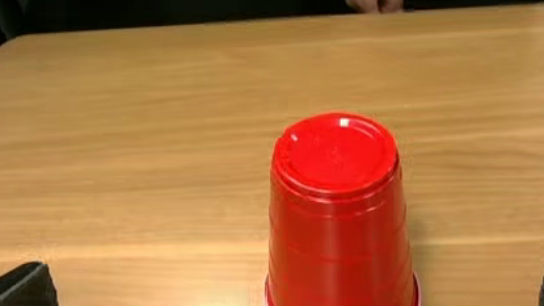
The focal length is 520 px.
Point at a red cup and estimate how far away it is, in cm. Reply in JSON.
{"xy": [342, 288], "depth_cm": 25.6}
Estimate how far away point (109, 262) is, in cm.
34.8
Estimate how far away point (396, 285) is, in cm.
27.1
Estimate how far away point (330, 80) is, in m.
0.512
